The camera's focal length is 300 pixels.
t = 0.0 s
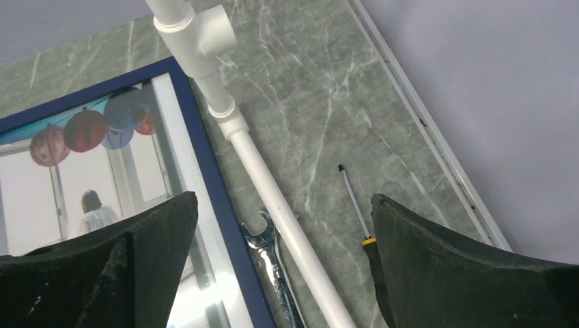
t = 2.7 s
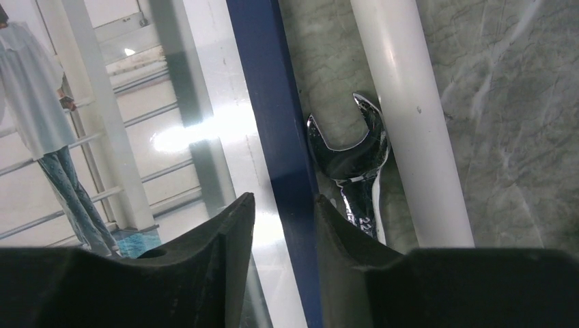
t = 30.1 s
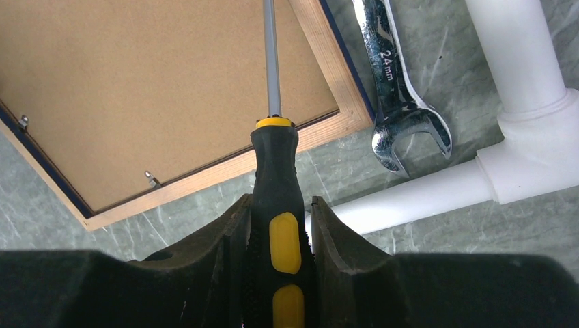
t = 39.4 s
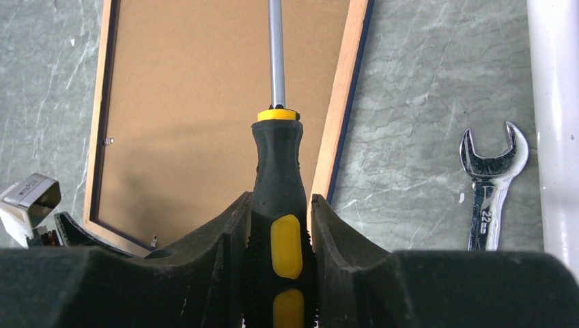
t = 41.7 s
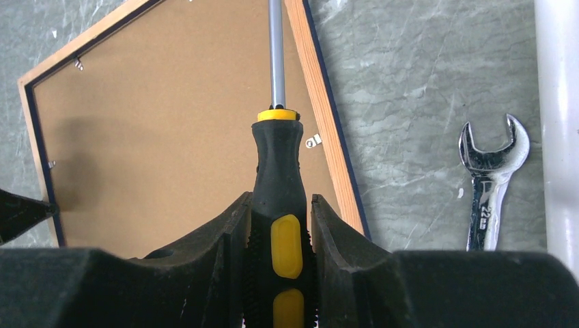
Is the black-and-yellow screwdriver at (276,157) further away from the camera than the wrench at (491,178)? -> nope
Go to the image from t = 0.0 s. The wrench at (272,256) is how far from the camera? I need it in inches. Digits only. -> 13.8
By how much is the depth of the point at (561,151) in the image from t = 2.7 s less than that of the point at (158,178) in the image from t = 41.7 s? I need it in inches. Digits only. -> 7.7
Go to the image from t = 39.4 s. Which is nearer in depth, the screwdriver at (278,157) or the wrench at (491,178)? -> screwdriver
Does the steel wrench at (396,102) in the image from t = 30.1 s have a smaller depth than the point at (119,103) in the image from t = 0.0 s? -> yep
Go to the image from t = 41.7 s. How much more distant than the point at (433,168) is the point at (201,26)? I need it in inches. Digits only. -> 2.8
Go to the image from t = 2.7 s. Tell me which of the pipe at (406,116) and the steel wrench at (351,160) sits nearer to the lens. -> pipe
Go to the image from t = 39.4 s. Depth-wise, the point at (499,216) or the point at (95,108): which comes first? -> point at (499,216)
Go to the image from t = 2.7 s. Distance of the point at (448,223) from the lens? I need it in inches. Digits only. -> 5.5
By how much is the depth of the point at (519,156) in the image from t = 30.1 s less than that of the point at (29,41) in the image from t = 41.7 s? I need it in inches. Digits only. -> 11.2
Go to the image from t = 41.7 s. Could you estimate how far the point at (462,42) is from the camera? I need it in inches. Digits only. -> 8.5
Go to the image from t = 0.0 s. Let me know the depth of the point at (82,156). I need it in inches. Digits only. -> 15.5
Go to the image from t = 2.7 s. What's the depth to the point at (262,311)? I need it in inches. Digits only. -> 7.3
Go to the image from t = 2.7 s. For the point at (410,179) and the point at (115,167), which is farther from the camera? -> point at (115,167)
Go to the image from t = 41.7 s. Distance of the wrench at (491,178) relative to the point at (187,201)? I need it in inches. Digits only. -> 11.2
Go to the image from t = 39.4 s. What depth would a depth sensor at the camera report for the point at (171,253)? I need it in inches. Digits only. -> 2.9
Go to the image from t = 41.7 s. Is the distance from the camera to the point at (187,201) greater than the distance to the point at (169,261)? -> yep
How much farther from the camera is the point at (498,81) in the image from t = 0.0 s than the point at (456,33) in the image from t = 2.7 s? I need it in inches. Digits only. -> 6.7
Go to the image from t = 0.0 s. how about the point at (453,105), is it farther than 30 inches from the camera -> nope
